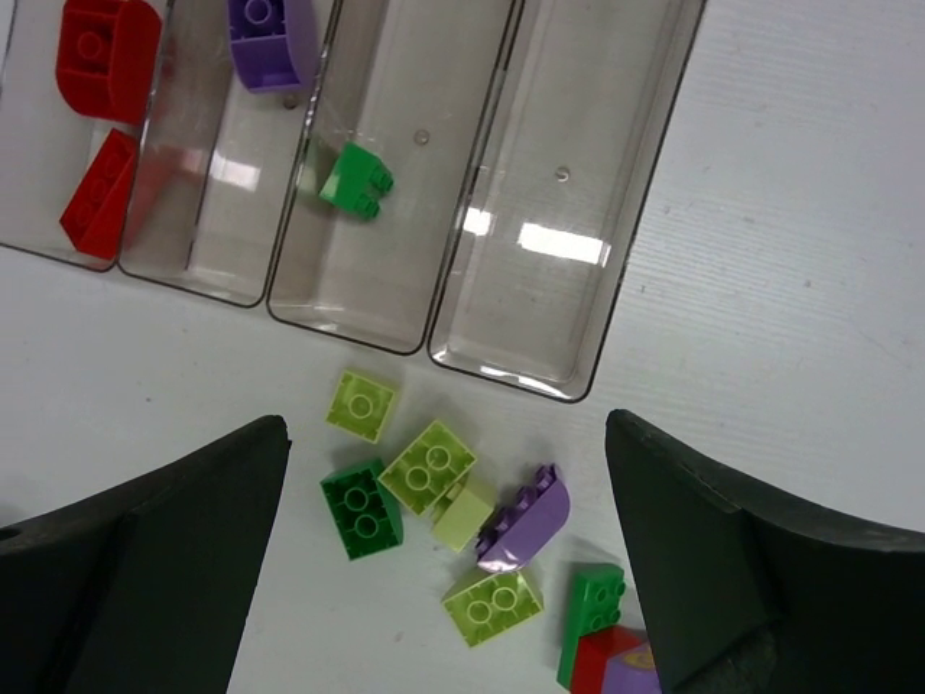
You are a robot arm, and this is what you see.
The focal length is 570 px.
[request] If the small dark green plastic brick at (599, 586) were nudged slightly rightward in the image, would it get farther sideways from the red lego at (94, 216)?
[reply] yes
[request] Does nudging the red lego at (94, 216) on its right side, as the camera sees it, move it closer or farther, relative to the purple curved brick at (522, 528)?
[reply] farther
